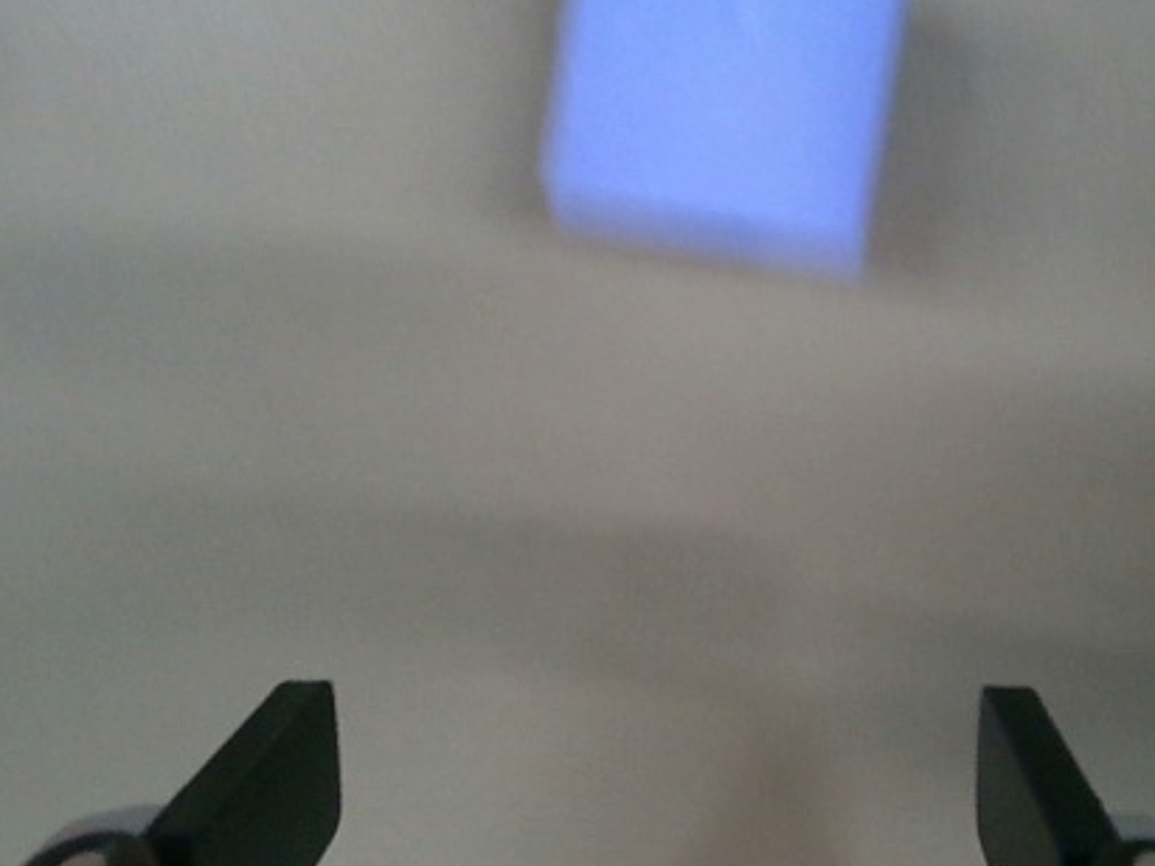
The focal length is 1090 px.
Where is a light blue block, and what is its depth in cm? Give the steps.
Pixel: (732, 21)
Edge pixels: (563, 42), (891, 89)
Apparent size = sqrt((891 - 563)^2 + (89 - 42)^2) = 331 px
Physical size ≈ 6.0 cm
Depth = focal length * physical size / apparent size = 1090 * 6.0 / 331 = 19.8 cm
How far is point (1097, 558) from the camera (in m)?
0.271
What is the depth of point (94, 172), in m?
0.262
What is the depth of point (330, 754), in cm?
15.0
